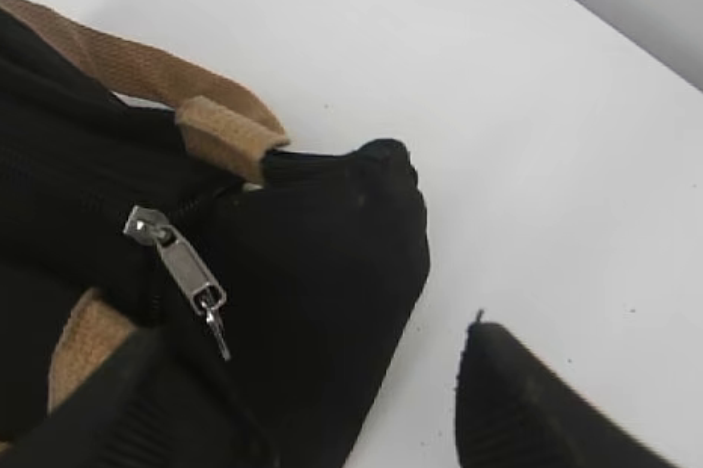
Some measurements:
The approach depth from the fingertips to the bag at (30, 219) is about 3in.
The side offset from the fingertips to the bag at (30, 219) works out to 3in left.
